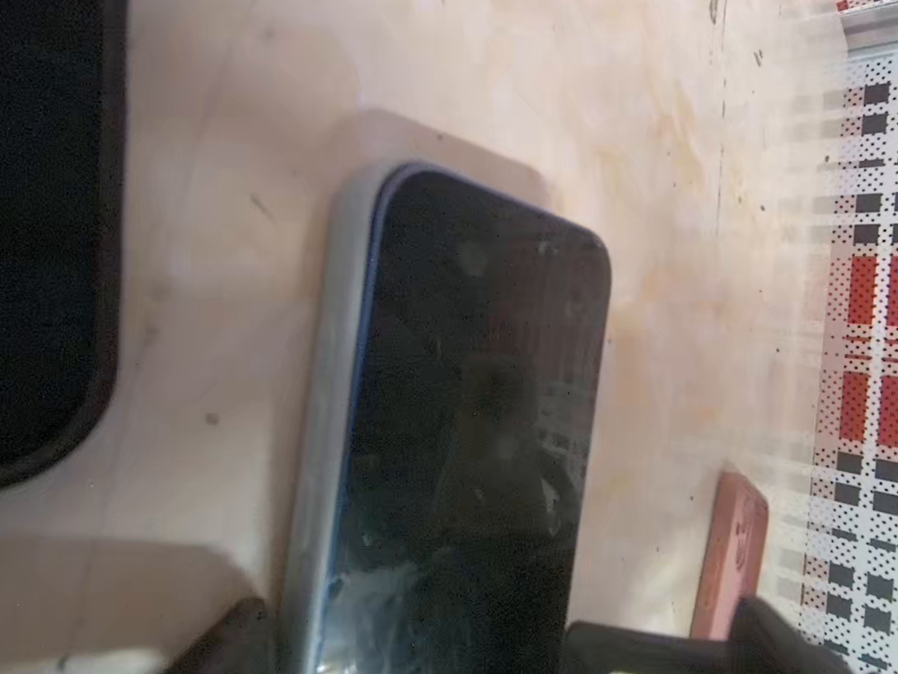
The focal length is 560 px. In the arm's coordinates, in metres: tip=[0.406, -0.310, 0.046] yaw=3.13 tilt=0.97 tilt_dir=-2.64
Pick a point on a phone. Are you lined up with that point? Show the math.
Phone: at (446, 450)
Where the gripper would land if it went straight down: (409, 597)
Error right in the picture ~ 0.009 m
Error up in the picture ~ 0.025 m
Picture right, in the arm's axes = (cos(yaw), sin(yaw)) = (cos(3.13), sin(3.13)) = (-1.000, 0.012)
Picture up, in the arm's axes = (-sin(yaw), cos(yaw)) = (-0.012, -1.000)
Move = error right * picture right + error up * picture up = 0.009 * (-1.000, 0.012) + 0.025 * (-0.012, -1.000) = (-0.009, -0.025) m
Goal = tip + move = (0.406, -0.310) + (-0.009, -0.025) = (0.397, -0.335) m
Distance to move = sqrt((-0.009)**2 + (-0.025)**2) = 0.027 m
Lined up (within 0.02 m)? 0.027 >= 0.02, so no
